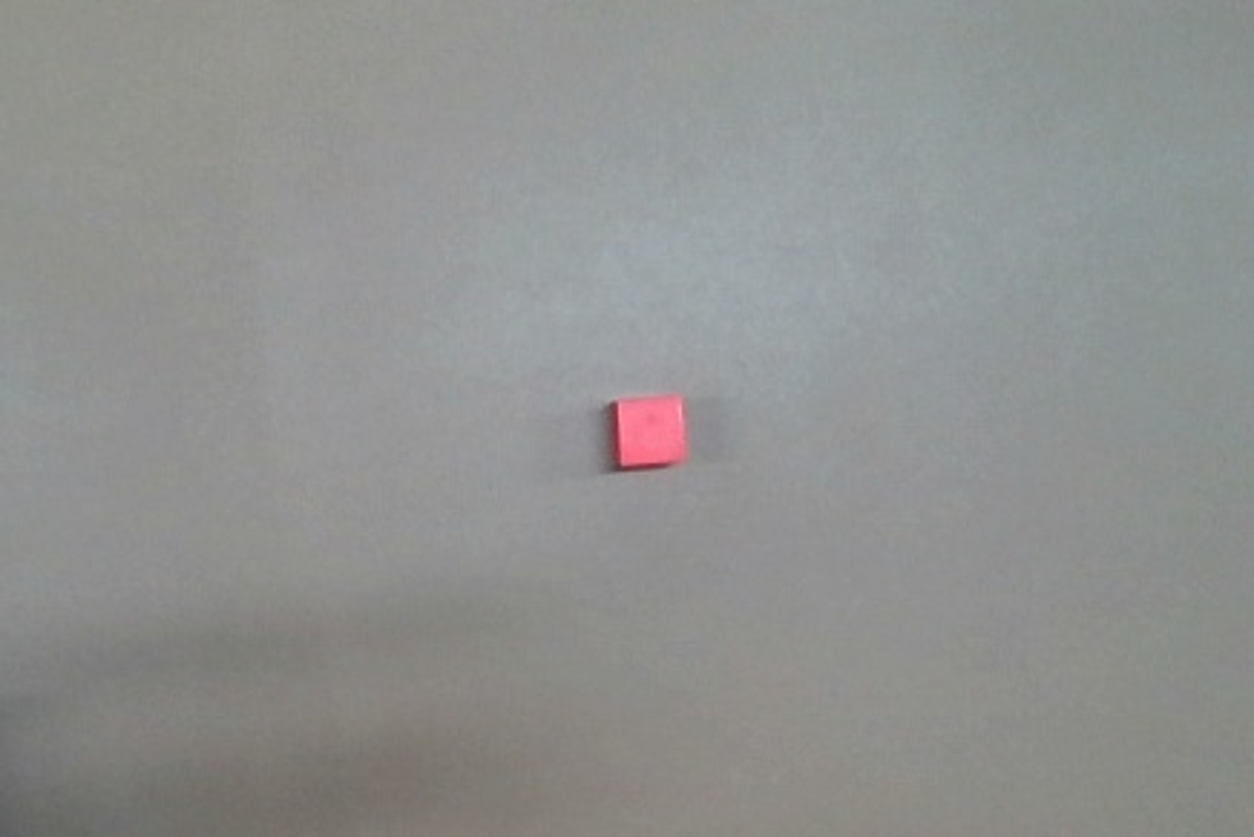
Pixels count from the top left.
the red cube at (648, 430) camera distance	23.4 inches
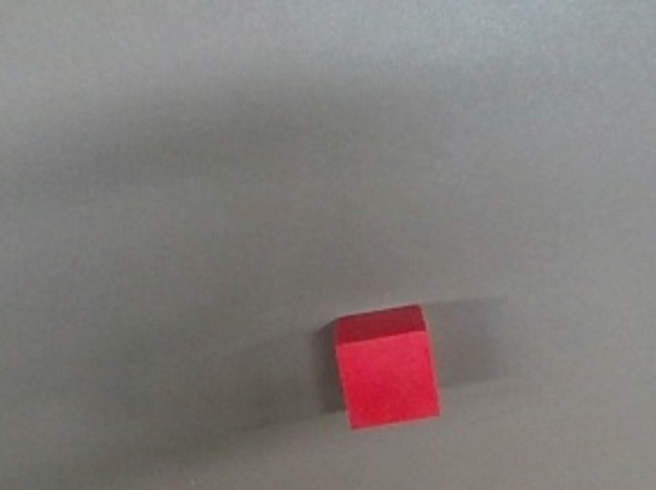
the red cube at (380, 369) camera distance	13.2 inches
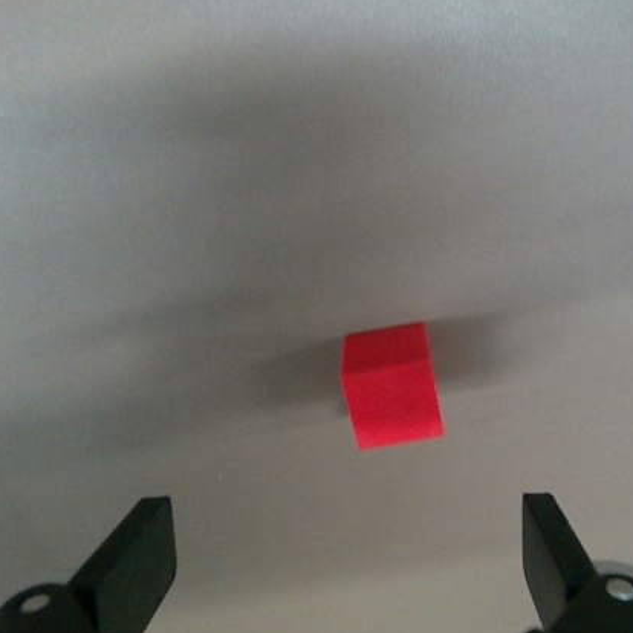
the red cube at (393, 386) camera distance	8.9 inches
